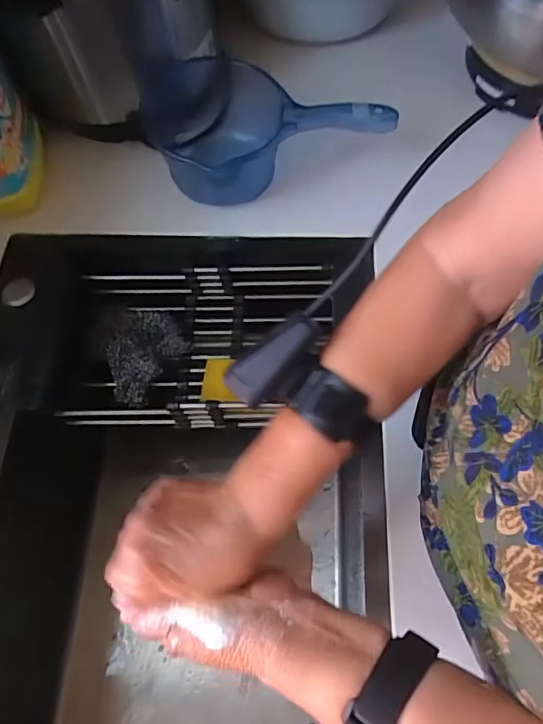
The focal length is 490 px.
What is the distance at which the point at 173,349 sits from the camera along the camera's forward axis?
0.614 metres

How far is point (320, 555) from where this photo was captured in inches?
24.98

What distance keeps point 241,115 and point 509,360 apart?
0.532 meters

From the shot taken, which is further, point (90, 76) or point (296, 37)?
point (296, 37)

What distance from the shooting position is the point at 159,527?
1.026ft

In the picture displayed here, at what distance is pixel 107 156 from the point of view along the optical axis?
68.3cm

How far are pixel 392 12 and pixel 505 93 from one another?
0.199 meters

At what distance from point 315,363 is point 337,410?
0.122 ft

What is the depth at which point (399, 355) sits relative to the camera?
0.307 m

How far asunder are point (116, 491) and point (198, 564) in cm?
44.2

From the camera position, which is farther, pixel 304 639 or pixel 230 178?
pixel 230 178

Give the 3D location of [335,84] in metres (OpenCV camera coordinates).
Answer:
(0.108, -0.437, 0.782)

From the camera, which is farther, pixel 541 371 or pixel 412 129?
pixel 412 129

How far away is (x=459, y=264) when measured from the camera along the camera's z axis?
29.4 cm

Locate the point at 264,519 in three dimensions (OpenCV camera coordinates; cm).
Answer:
(-0.2, 9.8, 30.7)

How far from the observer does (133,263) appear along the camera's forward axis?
2.076 ft

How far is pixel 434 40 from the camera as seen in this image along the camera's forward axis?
0.719 metres

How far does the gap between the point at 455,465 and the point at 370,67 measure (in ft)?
2.332

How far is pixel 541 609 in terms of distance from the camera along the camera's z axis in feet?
0.644

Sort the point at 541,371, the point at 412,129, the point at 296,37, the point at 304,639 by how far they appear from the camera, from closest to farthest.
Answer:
the point at 541,371, the point at 304,639, the point at 296,37, the point at 412,129

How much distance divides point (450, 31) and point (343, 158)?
282 mm

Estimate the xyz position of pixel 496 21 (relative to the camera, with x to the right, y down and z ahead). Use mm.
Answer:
(236, -352, 494)

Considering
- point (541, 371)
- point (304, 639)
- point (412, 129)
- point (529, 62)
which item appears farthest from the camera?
point (412, 129)
